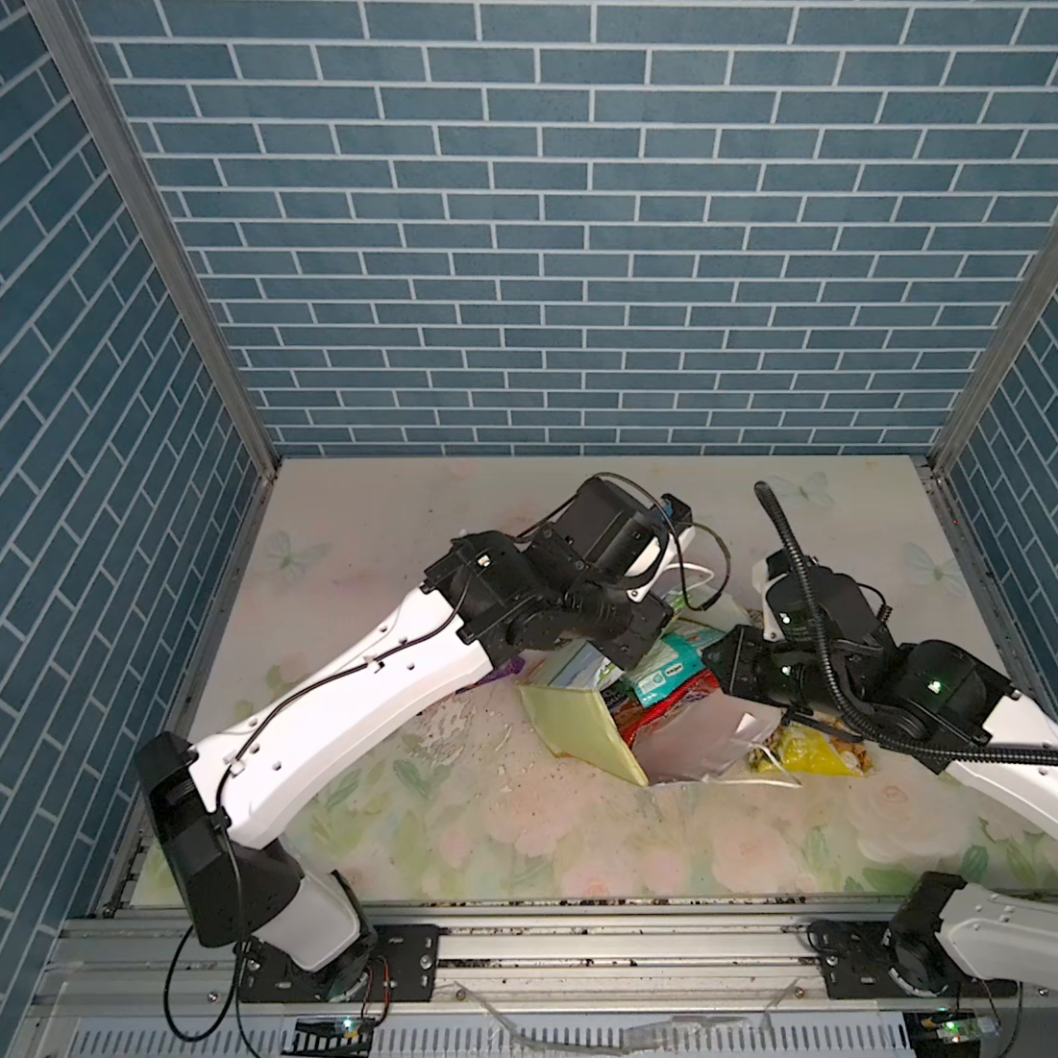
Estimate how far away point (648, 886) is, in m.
0.807
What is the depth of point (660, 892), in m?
0.806
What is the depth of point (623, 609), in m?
0.589
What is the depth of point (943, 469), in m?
1.272
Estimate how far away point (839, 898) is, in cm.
82.3
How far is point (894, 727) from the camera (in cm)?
49.8
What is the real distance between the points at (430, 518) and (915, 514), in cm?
80.7
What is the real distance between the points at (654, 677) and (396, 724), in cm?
36.1
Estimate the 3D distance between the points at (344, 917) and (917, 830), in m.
0.653
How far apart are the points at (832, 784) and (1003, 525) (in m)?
0.527
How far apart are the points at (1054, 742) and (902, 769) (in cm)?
46.6
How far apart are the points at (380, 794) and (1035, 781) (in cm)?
70.4
